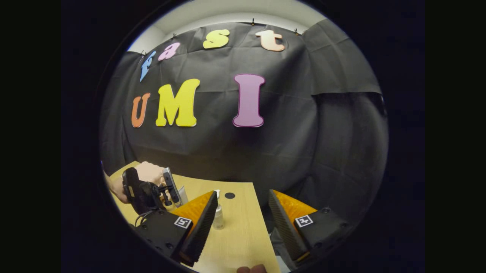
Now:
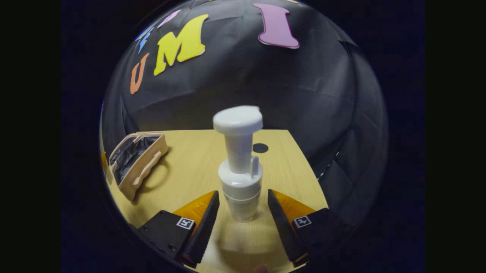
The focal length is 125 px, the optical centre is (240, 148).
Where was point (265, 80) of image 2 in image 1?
[237, 151]
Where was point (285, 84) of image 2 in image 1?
[251, 155]
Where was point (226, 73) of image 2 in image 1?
[209, 145]
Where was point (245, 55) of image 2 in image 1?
[223, 131]
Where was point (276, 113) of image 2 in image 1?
[244, 175]
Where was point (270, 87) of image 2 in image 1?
[239, 157]
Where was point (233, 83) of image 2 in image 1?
[213, 153]
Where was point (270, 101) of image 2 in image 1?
[239, 167]
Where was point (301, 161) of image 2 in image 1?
[255, 212]
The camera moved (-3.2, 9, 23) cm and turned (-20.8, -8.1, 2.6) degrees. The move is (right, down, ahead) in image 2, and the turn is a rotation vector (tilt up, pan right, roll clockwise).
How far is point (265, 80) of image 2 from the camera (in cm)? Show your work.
Match in image 1: (237, 151)
Lens distortion: too large to triangulate
Depth by eye ≈ 44.7 cm
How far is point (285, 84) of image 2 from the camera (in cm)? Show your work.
Match in image 1: (251, 155)
Lens distortion: too large to triangulate
Depth by eye ≈ 44.9 cm
